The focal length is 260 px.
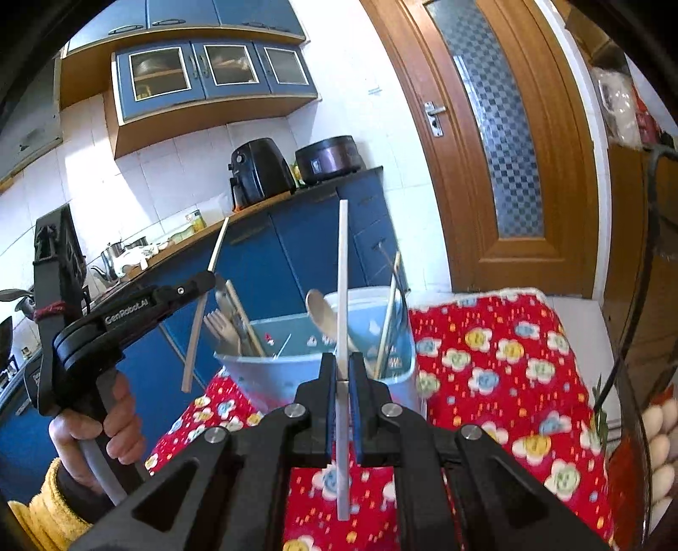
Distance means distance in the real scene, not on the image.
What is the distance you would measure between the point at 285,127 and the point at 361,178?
2.348 ft

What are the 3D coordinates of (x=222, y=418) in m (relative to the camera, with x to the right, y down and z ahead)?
(-0.183, 0.194, 0.343)

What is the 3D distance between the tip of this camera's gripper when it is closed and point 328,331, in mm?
99

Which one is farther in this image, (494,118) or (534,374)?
(494,118)

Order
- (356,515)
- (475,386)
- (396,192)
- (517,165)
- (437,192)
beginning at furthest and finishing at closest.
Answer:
(396,192) → (437,192) → (517,165) → (475,386) → (356,515)

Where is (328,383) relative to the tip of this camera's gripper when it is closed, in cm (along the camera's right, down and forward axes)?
(-0.6, -0.2, -3.3)

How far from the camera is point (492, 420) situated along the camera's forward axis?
8.36 inches

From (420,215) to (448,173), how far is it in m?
0.305

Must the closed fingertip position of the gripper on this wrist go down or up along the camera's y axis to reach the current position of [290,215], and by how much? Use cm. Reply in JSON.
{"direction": "up", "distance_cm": 31.3}

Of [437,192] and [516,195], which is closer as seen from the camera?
[516,195]

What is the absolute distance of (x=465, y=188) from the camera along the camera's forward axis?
3.533ft

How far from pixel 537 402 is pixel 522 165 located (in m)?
1.141

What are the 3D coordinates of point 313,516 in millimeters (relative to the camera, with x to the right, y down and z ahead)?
(-25, 210, 179)

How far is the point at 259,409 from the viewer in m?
0.263

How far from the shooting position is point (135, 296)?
12.1 centimetres

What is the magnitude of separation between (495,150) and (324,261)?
938 millimetres

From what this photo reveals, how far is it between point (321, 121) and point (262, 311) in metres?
1.207

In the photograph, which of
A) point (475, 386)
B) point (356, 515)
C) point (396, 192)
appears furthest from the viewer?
point (396, 192)

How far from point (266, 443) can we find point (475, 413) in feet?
0.831

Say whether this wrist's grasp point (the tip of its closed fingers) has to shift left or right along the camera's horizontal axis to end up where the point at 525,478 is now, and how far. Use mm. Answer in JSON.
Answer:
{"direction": "right", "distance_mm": 48}

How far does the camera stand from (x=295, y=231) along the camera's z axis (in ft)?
2.946

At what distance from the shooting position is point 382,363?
22.8 cm

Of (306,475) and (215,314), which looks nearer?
(306,475)

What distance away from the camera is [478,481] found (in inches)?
1.79

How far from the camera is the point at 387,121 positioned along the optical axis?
3.647 ft

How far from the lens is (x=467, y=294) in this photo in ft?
4.525

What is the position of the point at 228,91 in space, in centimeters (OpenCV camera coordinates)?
(-47.8, -86.8, 78.0)
